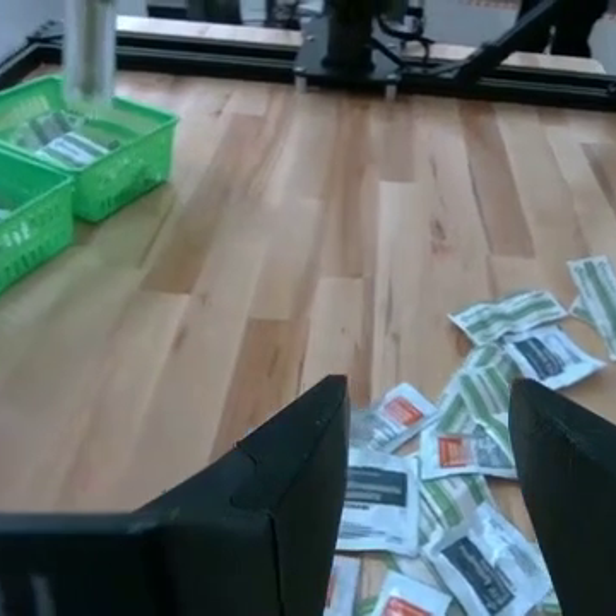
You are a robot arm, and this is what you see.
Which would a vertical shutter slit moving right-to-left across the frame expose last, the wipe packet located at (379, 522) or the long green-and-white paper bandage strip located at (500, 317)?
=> the wipe packet
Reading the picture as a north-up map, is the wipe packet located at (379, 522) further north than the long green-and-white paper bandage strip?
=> no
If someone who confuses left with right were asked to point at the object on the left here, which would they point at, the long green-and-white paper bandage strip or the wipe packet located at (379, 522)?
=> the long green-and-white paper bandage strip
